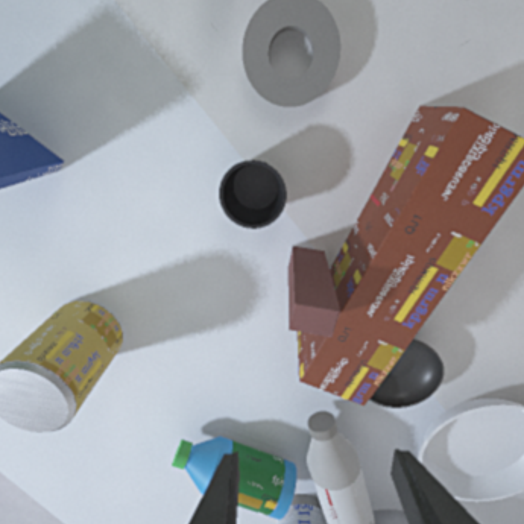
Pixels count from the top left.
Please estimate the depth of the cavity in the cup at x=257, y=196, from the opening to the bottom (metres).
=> ~0.034 m
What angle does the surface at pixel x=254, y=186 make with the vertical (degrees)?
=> ~90 degrees
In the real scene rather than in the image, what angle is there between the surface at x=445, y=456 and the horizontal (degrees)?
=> ~0 degrees
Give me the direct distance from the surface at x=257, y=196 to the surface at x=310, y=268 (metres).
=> ~0.080 m
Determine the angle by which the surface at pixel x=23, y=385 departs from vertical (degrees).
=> ~90 degrees
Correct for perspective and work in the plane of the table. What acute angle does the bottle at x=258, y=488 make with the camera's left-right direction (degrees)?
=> ~24 degrees
